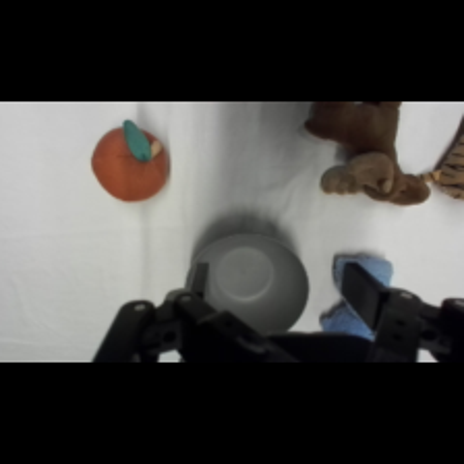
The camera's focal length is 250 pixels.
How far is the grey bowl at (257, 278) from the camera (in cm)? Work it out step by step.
Actual size ≈ 16.9 cm
Edges: (204, 251), (303, 306)
Size in pixels = √((303 - 204)² + (306 - 251)²) = 113 px
Depth = focal length · actual size / size in pixels = 250 · 16.9 / 113 = 37.4 cm
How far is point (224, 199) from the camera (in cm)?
38.1
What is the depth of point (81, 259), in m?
0.413
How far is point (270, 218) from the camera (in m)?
0.389
